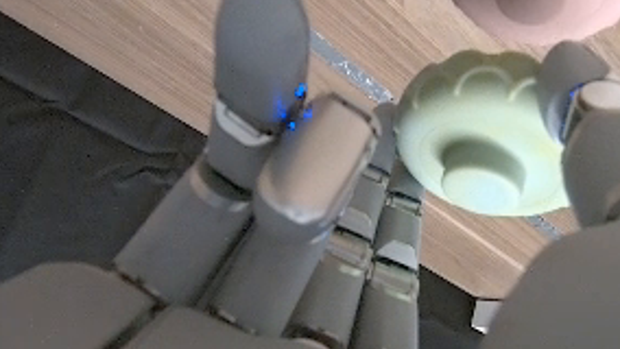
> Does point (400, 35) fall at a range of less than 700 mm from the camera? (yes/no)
Yes
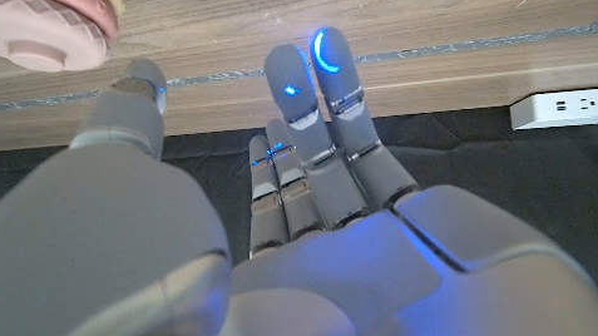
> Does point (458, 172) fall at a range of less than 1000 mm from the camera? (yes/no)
Yes
